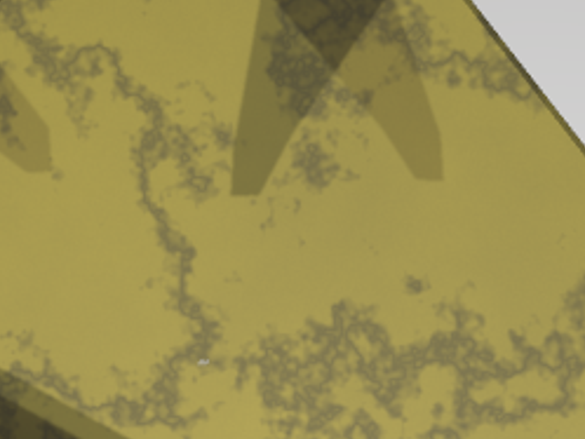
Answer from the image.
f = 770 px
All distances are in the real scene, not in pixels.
I want to know how far the spot at pixel (111, 203) is from the spot at pixel (360, 172). Use a full sentence.
The 3D distance between the spot at pixel (111, 203) and the spot at pixel (360, 172) comes to 5.6 centimetres.
I want to know how far the spot at pixel (426, 179) is from the spot at pixel (334, 322). Use a full sentence.
The 3D distance between the spot at pixel (426, 179) and the spot at pixel (334, 322) comes to 3.8 centimetres.
I want to know how far the spot at pixel (17, 52) is from the spot at pixel (395, 5). Use a full sentence.
The 3D distance between the spot at pixel (17, 52) and the spot at pixel (395, 5) comes to 8.5 centimetres.
